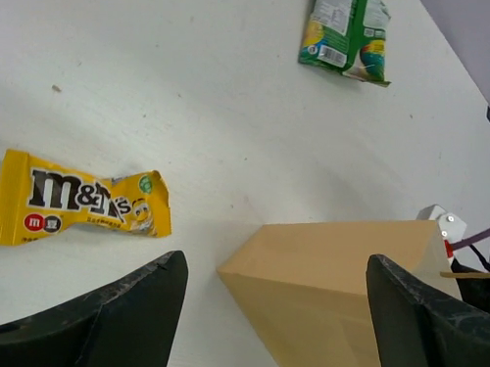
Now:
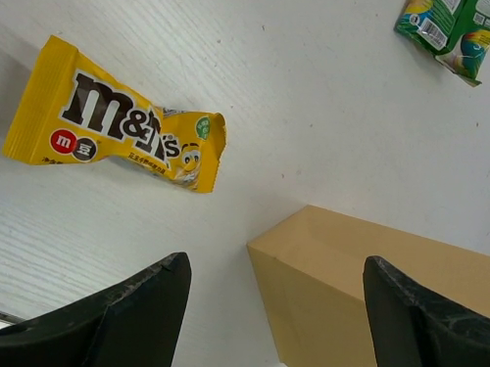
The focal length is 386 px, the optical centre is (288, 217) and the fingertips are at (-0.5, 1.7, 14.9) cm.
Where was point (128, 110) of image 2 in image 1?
[78, 187]
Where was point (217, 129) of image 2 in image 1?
[157, 183]
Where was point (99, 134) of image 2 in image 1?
[60, 210]
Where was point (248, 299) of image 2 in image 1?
[232, 318]
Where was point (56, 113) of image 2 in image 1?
[24, 203]
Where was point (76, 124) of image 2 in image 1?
[41, 207]
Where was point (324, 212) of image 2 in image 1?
[283, 227]
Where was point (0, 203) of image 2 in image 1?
out of view
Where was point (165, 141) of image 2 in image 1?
[117, 203]
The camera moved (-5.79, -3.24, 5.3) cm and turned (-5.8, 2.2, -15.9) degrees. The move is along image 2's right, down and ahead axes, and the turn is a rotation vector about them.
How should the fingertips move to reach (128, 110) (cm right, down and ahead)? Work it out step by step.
In image 1: (78, 187)
Lens distortion: small
Corrected for the turn = (78, 187) rotated by (5.8, -2.2, 15.9) degrees = (76, 85)
Disparity in x = 76 − 128 = -52 px
Pixels from centre = 76 − 288 = -212 px
Depth = (focal length × move right − pixels from centre × move ahead) / disparity = (386 × (-5.79) − (-212) × 5.3) / (-52) = (-2234.94 − (-1123.6)) / (-52) = -1111.34 / (-52) = 21.4 cm
Right of the camera = (x − centre x) × depth / focal length = (128 − 288) × 21.4 / 386 = -8.9 cm
Down from the camera = (y − centre y) × depth / focal length = (110 − 217) × 21.4 / 386 = -5.9 cm
From the fingertips = (right, down, depth) − fingertips = (-8.9, -5.9, 21.4) − (-0.5, 1.7, 14.9) = (-8.4, -7.6, 6.5) cm
Is that point where the fingertips would close? no
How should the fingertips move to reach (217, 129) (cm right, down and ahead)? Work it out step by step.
In image 1: (157, 183)
Lens distortion: small
Corrected for the turn = (157, 183) rotated by (5.8, -2.2, 15.9) degrees = (158, 105)
Disparity in x = 158 − 217 = -59 px
Pixels from centre = 158 − 288 = -130 px
Depth = (focal length × move right − pixels from centre × move ahead) / disparity = (386 × (-5.79) − (-130) × 5.3) / (-59) = (-2234.94 − (-689)) / (-59) = -1545.94 / (-59) = 26.2 cm
Right of the camera = (x − centre x) × depth / focal length = (217 − 288) × 26.2 / 386 = -4.8 cm
Down from the camera = (y − centre y) × depth / focal length = (129 − 217) × 26.2 / 386 = -6.0 cm
From the fingertips = (right, down, depth) − fingertips = (-4.8, -6.0, 26.2) − (-0.5, 1.7, 14.9) = (-4.3, -7.7, 11.3) cm
Is that point where the fingertips would close? no
